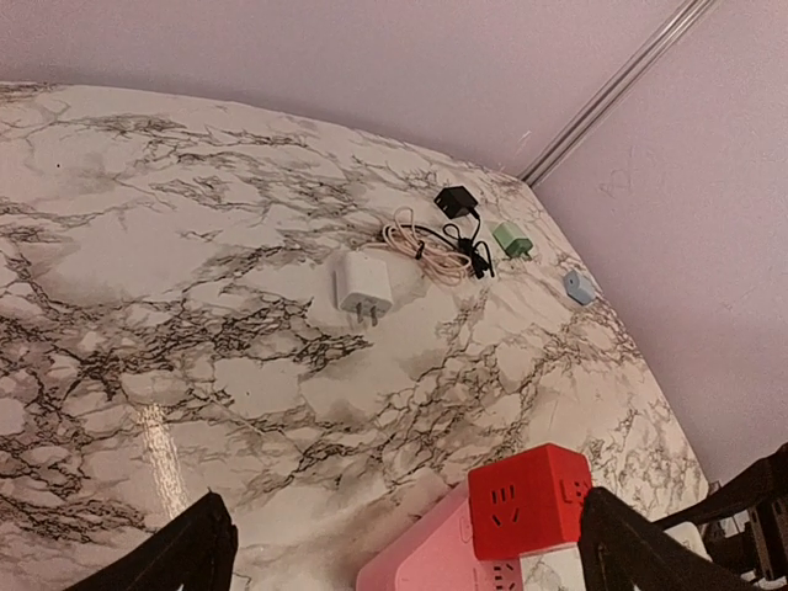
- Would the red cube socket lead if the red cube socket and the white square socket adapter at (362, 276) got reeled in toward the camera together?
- Yes.
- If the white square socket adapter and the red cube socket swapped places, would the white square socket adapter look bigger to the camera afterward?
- Yes.
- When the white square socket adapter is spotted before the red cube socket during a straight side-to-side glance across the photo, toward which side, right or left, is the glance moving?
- Right.
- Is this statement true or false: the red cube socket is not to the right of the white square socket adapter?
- False.
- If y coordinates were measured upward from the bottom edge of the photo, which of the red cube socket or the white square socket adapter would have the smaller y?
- The red cube socket.
